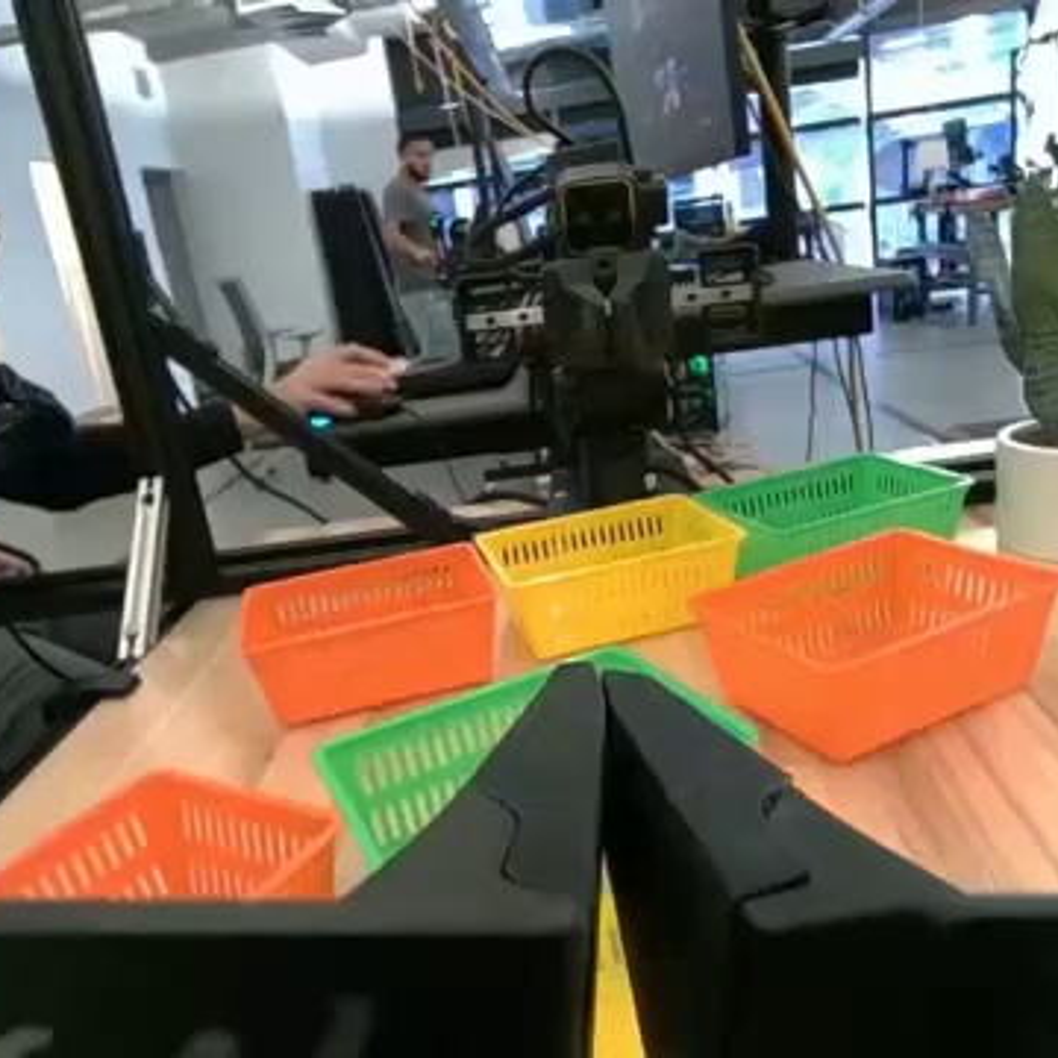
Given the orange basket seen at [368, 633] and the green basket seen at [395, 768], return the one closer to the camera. The green basket
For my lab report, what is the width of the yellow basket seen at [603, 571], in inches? 5.7 in
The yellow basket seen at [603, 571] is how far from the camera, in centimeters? 57.0 cm
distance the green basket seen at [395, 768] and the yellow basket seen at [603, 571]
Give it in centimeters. 20.7 cm
